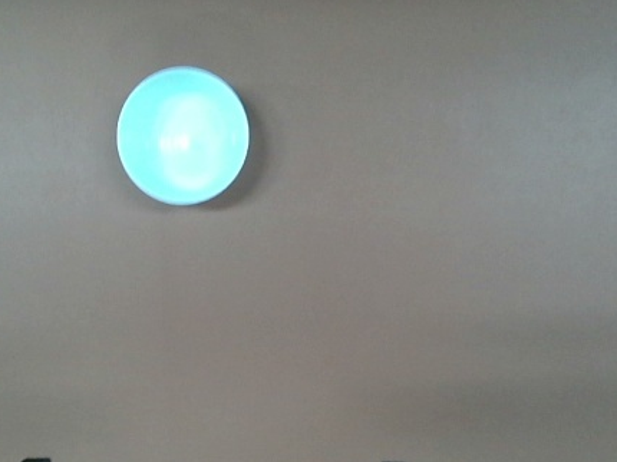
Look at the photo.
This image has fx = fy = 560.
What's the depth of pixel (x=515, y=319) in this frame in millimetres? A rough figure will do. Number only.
547

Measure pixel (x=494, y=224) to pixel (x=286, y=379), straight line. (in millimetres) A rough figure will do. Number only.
249

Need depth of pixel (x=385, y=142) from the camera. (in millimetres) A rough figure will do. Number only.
540

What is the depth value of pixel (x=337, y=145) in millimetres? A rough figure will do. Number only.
539

